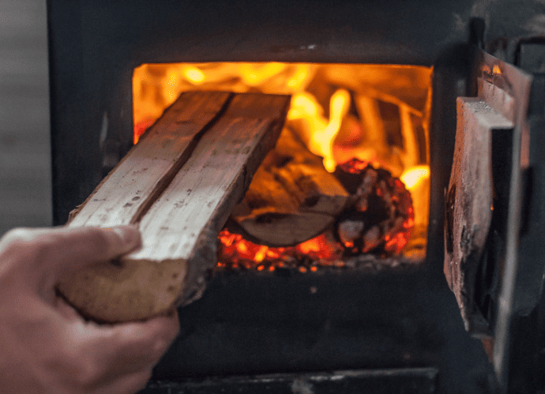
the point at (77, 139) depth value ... 0.637 meters
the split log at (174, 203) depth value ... 0.493 meters
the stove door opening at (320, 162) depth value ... 0.680 meters
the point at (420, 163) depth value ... 0.702 meters
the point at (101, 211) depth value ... 0.487 meters
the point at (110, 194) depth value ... 0.505 meters
